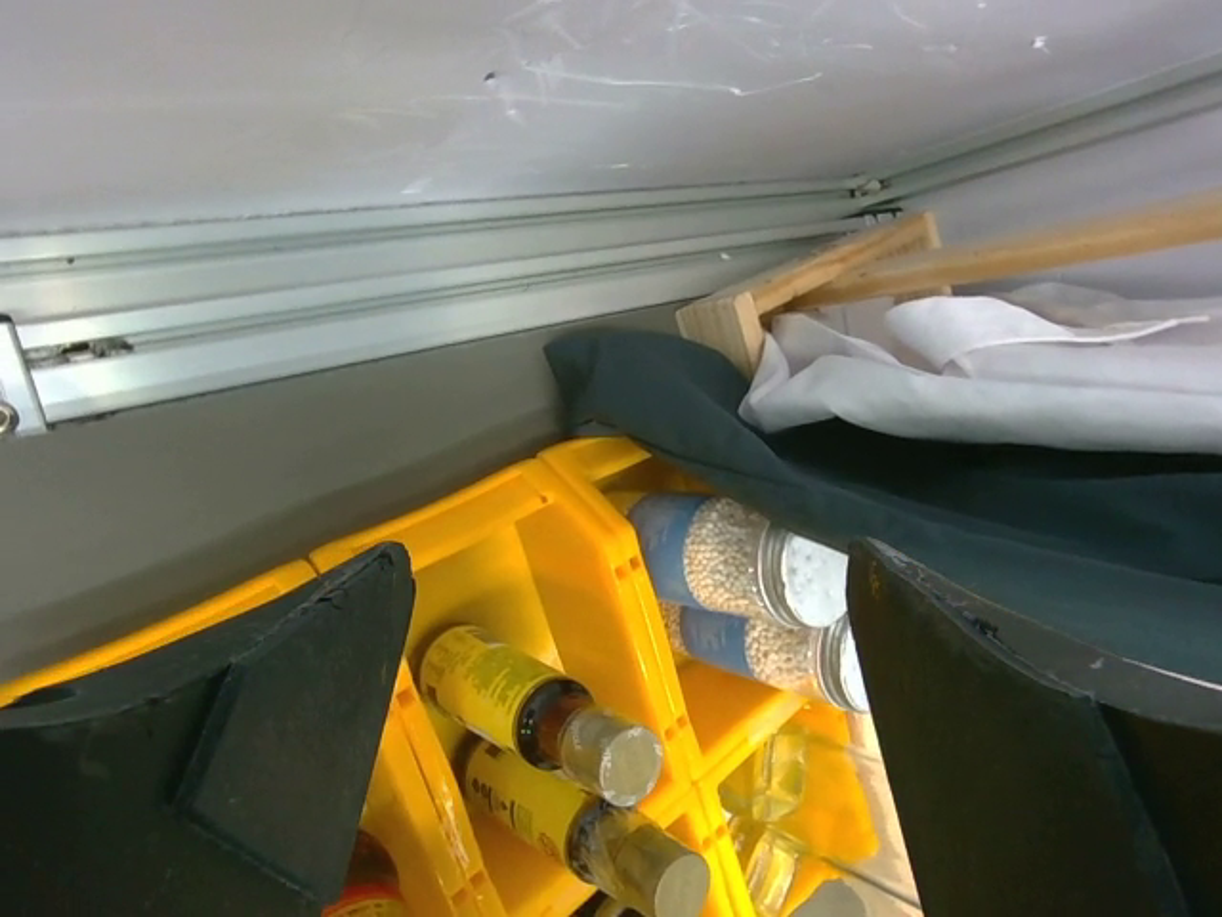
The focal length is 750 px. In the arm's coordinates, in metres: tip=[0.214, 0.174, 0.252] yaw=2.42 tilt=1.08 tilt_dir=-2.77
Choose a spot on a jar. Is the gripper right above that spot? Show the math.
Jar: pixel (715, 554)
Spot straight below the gripper: (288, 516)
Offset right in the image ≈ 0.153 m
Offset up in the image ≈ -0.019 m
Image right, in the arm's axes = (cos(yaw), sin(yaw)) = (cos(2.42), sin(2.42)) = (-0.751, 0.661)
Image up, in the arm's axes = (-sin(yaw), cos(yaw)) = (-0.661, -0.751)
Move = offset right · image right + offset up · image up = 0.153 · (-0.751, 0.661) + (-0.019) · (-0.661, -0.751) = (-0.102, 0.115) m
Target = tip + move = (0.214, 0.174) + (-0.102, 0.115) = (0.112, 0.289) m
Length of the move = √((-0.102)² + 0.115²) = 0.154 m
Lined up (within 0.02 m)? 0.154 ≥ 0.02, so no
